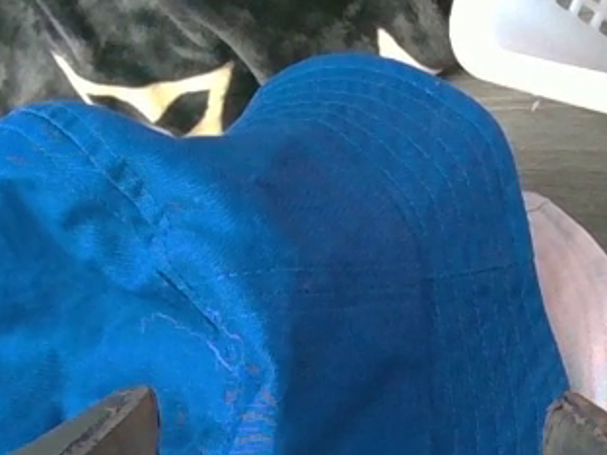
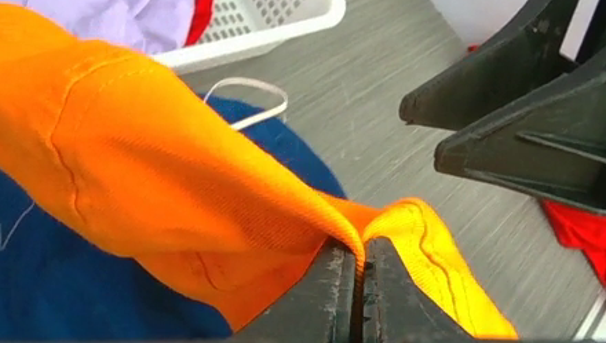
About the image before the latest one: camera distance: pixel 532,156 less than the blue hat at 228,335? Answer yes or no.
No
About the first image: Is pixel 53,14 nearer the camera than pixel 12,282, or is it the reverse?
Going with pixel 12,282.
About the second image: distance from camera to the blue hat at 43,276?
I'd estimate 26.0 centimetres.
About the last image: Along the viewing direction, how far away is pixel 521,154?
Roughly 24.5 centimetres from the viewpoint.
